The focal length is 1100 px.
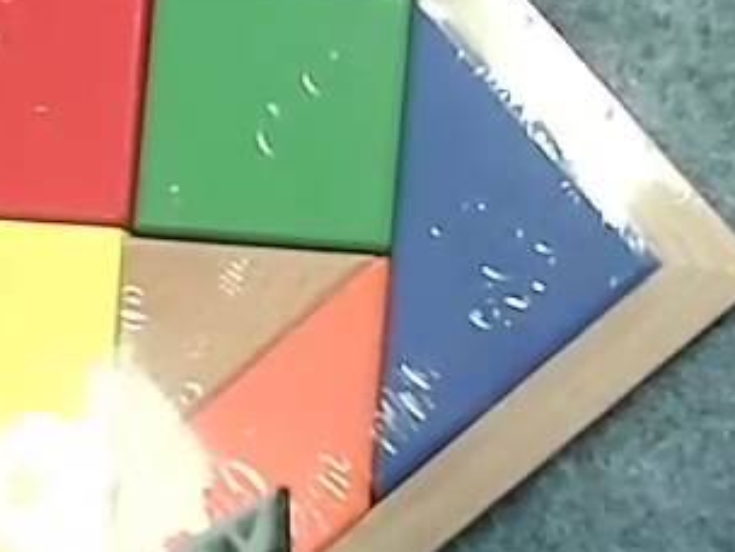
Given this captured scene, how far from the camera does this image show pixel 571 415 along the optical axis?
7.12 inches

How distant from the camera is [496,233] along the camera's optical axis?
185 mm

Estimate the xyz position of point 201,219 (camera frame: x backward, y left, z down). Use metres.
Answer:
(-0.192, 0.029, -0.010)

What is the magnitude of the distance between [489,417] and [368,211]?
0.041 meters

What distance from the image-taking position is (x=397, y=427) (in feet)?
0.609

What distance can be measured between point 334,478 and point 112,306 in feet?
0.160

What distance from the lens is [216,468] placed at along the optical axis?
0.620 feet

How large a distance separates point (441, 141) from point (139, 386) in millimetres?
67

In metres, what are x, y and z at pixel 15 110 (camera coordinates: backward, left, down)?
(-0.198, 0.062, -0.029)

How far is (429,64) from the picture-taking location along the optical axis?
187mm

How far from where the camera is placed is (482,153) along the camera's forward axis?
18.6 centimetres

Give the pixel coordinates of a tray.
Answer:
(654, 311)

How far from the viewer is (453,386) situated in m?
0.185

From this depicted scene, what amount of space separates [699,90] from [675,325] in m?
0.039

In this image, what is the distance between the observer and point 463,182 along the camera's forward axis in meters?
0.186
